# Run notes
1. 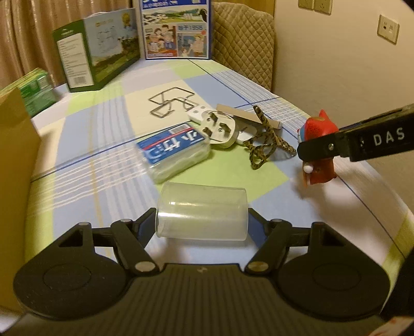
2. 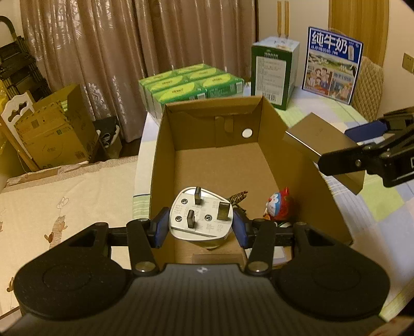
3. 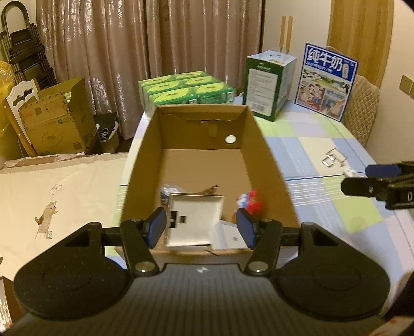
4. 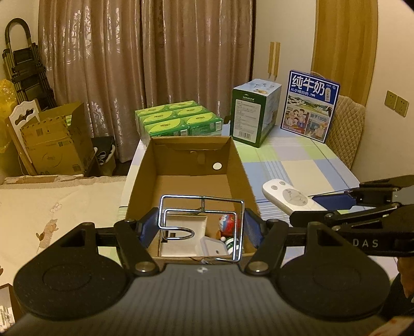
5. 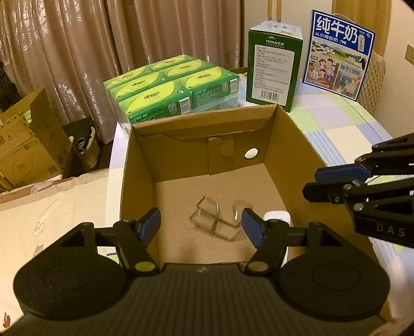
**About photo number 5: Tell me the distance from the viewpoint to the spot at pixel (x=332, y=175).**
It's about 15.5 cm away.

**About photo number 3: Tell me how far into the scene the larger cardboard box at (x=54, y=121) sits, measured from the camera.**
Its depth is about 82.4 cm.

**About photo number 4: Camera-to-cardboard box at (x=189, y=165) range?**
Its depth is about 54.4 cm.

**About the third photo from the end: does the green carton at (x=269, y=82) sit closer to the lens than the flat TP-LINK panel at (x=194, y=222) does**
Nope.

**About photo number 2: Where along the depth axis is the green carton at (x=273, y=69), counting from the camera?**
50.0 cm.

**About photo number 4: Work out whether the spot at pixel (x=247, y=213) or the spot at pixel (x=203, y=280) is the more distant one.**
The spot at pixel (x=247, y=213) is the farther one.

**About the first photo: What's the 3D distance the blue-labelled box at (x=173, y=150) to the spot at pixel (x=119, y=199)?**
Roughly 8.7 cm.

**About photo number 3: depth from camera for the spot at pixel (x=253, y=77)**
It's about 56.3 cm away.

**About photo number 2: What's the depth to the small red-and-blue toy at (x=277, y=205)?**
About 27.2 cm.

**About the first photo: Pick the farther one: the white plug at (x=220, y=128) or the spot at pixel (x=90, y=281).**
the white plug at (x=220, y=128)

